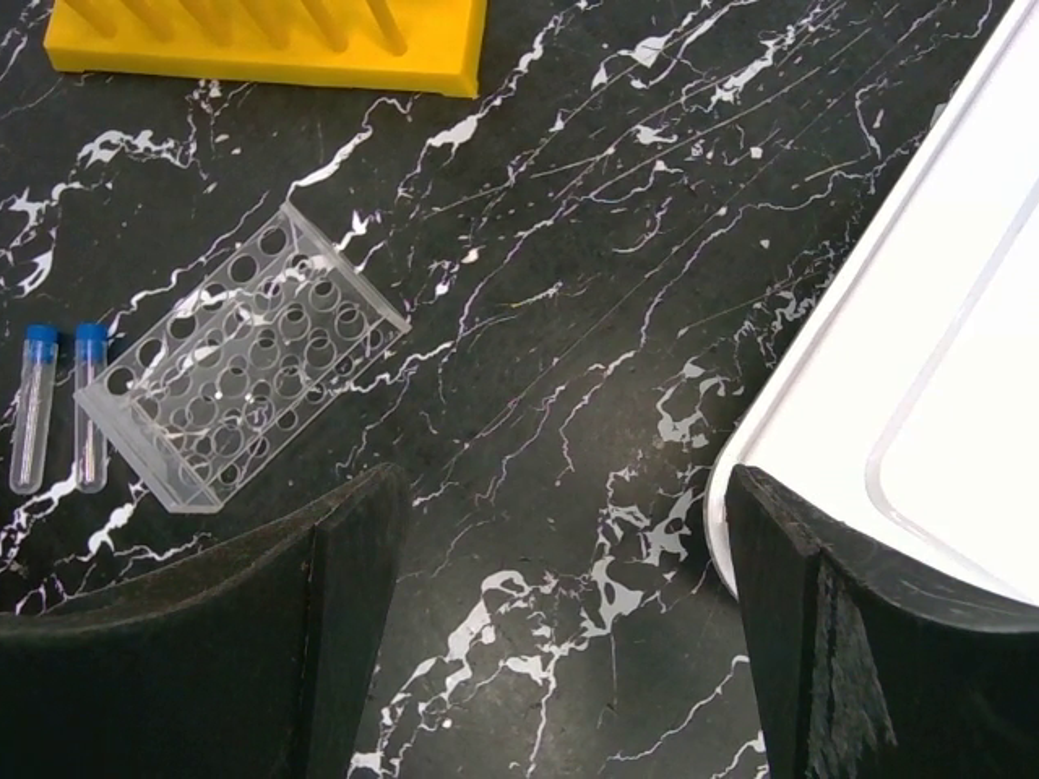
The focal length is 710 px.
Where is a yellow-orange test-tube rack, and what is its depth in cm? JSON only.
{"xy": [382, 44], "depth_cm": 36.1}
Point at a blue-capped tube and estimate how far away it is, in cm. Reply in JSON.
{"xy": [41, 336], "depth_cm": 35.1}
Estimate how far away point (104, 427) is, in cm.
31.6
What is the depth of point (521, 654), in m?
0.323
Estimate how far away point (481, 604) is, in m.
0.328
